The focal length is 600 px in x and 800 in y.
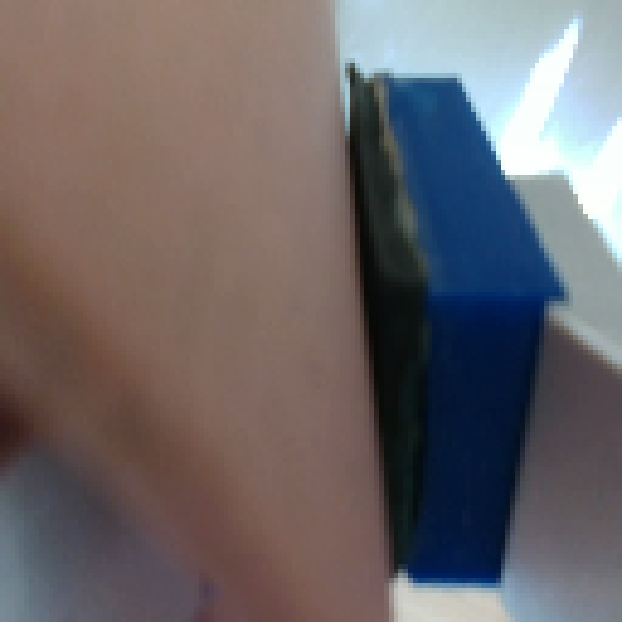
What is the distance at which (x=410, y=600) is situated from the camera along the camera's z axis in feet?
0.767
